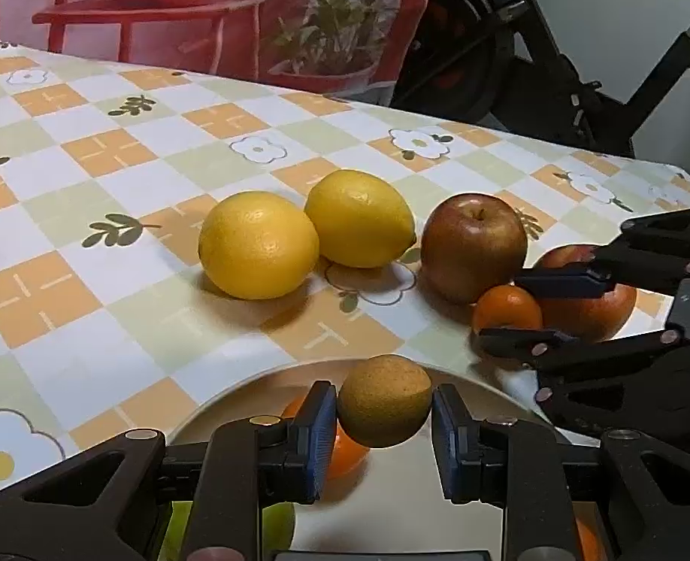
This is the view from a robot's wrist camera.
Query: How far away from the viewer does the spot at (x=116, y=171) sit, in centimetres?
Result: Roughly 35.9 centimetres from the viewpoint.
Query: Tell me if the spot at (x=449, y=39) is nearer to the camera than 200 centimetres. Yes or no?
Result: yes
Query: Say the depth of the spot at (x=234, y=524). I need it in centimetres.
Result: About 6.9 centimetres.
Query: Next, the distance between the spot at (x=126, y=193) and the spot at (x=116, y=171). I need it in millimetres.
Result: I'd say 29 millimetres.
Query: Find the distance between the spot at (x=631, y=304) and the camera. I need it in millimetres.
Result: The spot at (x=631, y=304) sits about 301 millimetres away.
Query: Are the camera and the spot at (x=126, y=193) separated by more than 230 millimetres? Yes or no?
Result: yes
